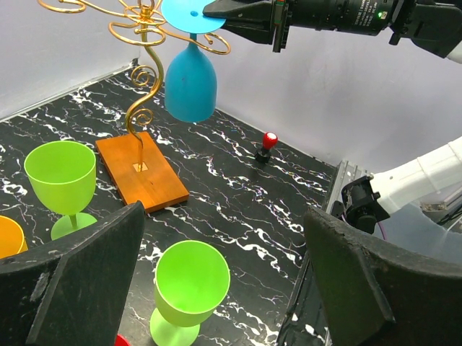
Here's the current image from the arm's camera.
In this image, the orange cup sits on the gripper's left.
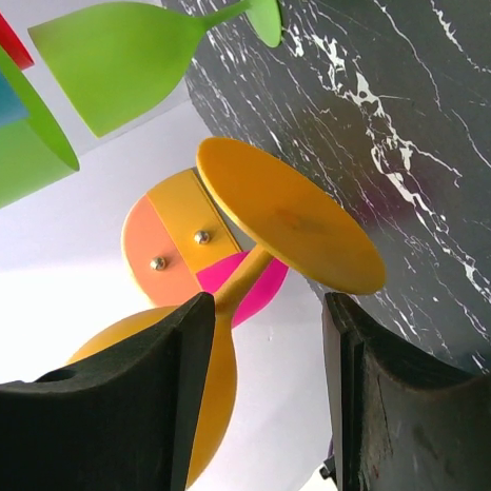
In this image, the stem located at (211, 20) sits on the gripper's left.
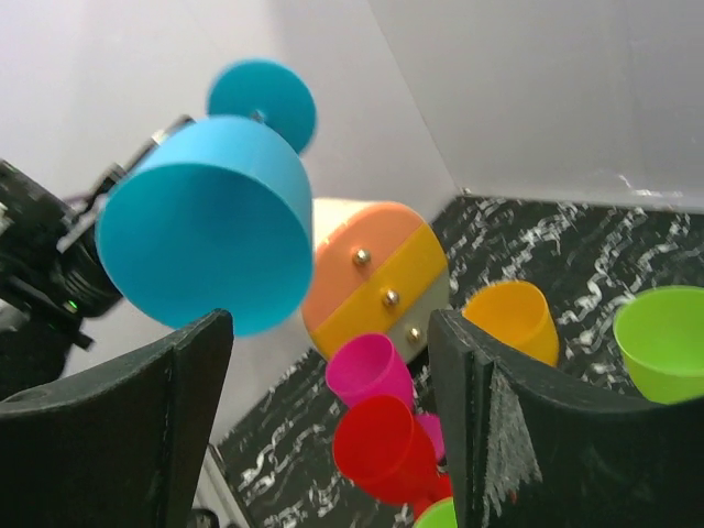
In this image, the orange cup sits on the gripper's right.
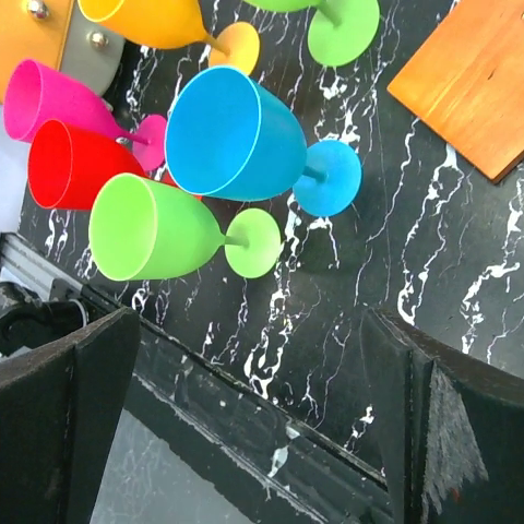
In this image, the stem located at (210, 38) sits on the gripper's left.
